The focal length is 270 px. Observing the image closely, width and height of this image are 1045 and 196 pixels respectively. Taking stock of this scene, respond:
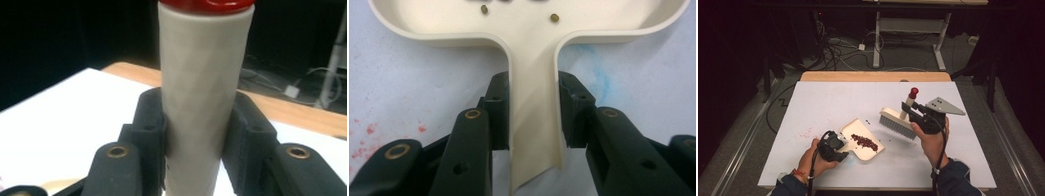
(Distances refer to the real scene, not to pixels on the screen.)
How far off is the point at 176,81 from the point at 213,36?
17 millimetres

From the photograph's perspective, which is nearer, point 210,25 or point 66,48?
point 210,25

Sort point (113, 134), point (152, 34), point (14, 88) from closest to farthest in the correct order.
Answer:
point (113, 134)
point (14, 88)
point (152, 34)

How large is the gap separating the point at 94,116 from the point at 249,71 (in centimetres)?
168.3

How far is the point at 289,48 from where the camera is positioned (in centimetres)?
167.4

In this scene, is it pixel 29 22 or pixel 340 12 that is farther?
pixel 340 12

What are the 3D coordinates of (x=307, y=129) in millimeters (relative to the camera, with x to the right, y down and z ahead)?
(212, 50, 424)

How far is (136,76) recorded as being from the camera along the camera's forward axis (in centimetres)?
61.7

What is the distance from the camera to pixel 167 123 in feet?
0.294

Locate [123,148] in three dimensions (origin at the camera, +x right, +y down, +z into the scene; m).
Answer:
(-0.014, 0.014, 0.073)

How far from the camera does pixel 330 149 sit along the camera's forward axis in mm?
357

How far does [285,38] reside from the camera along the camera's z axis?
1676 mm

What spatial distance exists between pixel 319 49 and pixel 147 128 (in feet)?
5.578

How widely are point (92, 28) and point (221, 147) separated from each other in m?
1.410

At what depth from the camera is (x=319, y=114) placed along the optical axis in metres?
0.456

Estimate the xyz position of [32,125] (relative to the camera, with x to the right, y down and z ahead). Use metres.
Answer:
(-0.243, 0.048, 0.452)

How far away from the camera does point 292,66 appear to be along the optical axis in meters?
1.708

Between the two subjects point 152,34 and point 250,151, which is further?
point 152,34

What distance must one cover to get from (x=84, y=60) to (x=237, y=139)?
1401 mm

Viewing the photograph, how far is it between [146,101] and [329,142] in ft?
1.179

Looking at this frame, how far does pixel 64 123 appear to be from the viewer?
0.453 metres

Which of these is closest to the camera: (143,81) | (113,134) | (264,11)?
(113,134)

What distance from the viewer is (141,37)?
5.159 feet
